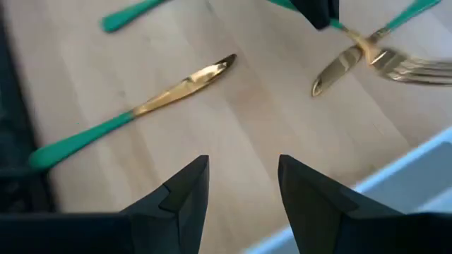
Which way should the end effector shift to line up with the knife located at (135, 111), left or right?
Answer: Confirmed: left.
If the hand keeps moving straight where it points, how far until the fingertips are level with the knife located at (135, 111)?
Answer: Looks like 13.4 cm.
